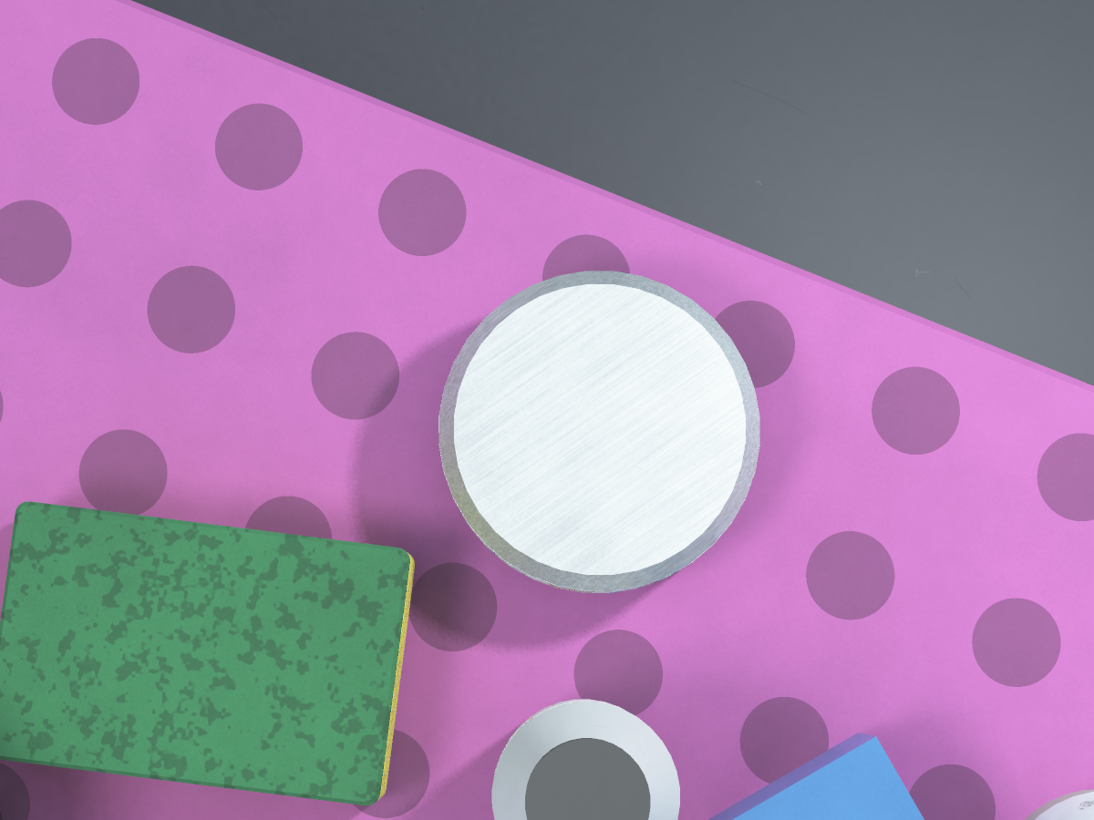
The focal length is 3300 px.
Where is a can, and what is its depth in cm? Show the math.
Position in the image: (599, 431)
Edge pixels: (519, 291), (678, 569)
Size in pixels = sqrt((678 - 519)^2 + (569 - 291)^2) = 320 px
Physical size: about 8.4 cm
Distance from the camera = focal length * physical size / size in pixels = 3300 * 8.4 / 320 = 86.6 cm
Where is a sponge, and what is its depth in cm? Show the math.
Position in the image: (201, 652)
Edge pixels: (183, 781), (216, 525)
Size in pixels = sqrt((216 - 183)^2 + (781 - 525)^2) = 258 px
Physical size: about 6.7 cm
Distance from the camera = focal length * physical size / size in pixels = 3300 * 6.7 / 258 = 85.7 cm
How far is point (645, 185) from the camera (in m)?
1.707
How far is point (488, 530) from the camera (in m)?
0.868
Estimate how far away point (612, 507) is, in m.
0.867
